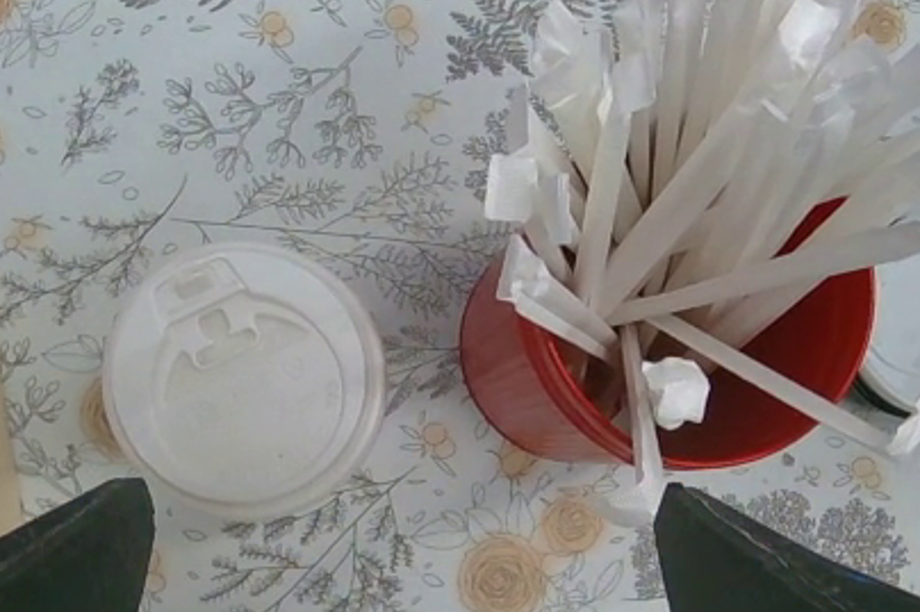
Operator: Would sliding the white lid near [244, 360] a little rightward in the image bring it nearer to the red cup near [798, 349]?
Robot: yes
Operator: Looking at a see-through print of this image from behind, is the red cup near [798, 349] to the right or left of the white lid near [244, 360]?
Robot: left
